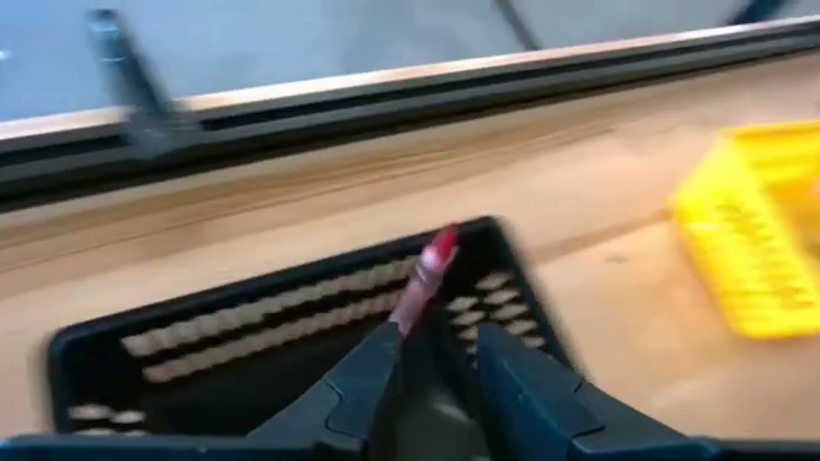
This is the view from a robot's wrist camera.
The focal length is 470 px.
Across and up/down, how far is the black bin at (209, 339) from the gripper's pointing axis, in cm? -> Left by 7.6 cm, then down by 2.4 cm.
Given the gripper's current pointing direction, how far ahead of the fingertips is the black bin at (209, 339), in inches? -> Approximately 1.8 in.
